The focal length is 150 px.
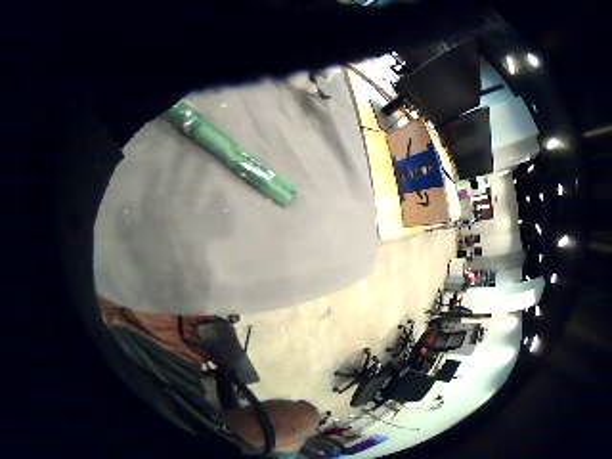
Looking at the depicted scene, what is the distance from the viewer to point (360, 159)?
321 mm

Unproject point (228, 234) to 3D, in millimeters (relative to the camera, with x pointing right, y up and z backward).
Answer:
(-95, -30, -160)

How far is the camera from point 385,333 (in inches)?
48.27

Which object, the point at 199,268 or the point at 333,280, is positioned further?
the point at 333,280

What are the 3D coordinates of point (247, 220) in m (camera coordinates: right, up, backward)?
(-0.076, -0.015, -0.175)

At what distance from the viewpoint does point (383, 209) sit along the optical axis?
1.261 ft

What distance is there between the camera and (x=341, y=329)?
3.105 ft

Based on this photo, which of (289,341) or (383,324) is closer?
(289,341)

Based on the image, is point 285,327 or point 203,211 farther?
point 285,327

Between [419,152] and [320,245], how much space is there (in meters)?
0.41

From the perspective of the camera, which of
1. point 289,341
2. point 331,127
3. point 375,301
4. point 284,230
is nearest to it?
point 284,230

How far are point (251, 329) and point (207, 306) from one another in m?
0.81

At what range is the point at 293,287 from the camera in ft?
0.62

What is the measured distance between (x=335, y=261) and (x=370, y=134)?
1.282 feet

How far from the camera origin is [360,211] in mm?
293

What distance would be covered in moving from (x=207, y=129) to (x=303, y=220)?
0.18m

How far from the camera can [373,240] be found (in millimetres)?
302

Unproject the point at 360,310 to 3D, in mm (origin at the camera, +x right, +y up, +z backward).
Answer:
(433, -857, -1047)

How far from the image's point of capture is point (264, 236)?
0.601 ft

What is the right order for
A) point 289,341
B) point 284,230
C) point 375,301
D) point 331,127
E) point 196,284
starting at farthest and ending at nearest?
point 375,301 → point 289,341 → point 331,127 → point 284,230 → point 196,284

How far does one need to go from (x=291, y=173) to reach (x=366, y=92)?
0.56 meters

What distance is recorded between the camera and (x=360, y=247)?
0.905 ft

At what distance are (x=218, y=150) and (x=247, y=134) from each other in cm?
5.5
